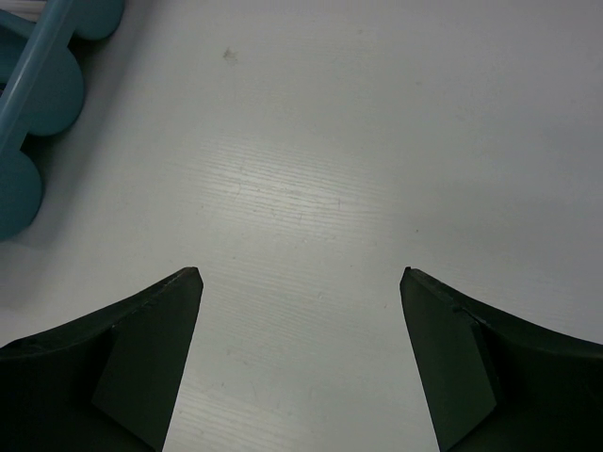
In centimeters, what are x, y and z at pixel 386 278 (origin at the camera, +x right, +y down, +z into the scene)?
(7.3, 4.4, 30.5)

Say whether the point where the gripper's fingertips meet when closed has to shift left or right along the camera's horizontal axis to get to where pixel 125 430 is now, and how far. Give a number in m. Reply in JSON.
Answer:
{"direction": "left", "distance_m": 0.042}

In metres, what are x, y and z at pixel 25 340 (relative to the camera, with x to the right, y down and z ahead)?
(-0.056, 0.024, 0.076)

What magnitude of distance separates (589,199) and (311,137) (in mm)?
232

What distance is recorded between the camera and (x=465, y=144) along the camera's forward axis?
31.7cm

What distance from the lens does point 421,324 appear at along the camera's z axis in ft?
0.400

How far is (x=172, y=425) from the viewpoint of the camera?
0.313 m

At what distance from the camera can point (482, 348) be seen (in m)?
0.080

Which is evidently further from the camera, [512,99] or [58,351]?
[512,99]

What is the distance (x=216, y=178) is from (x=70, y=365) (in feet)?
1.003

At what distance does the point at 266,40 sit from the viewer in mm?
391

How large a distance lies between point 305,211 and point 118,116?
24.5cm

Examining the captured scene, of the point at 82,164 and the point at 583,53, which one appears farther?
the point at 82,164

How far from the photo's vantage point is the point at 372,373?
289mm

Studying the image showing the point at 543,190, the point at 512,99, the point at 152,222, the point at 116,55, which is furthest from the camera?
the point at 116,55

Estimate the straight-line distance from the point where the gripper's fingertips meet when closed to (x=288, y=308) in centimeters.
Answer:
17.5

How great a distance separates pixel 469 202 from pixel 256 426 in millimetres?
252

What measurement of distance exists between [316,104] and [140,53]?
226 millimetres

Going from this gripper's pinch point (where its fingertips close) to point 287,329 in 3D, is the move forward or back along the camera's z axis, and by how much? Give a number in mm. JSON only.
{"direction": "forward", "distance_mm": 163}

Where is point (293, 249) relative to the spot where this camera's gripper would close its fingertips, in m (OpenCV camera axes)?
(-0.004, 0.001, 0.179)

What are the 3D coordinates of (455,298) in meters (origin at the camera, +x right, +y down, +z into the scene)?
(0.044, 0.021, 0.104)

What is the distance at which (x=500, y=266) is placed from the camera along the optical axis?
0.288 m

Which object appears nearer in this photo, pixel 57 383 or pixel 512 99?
pixel 57 383

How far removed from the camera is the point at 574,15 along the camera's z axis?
324mm

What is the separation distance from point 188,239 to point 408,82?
0.831 ft

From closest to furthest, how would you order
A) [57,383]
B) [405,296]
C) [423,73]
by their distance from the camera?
[57,383]
[405,296]
[423,73]

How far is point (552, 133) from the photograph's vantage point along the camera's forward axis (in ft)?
0.996
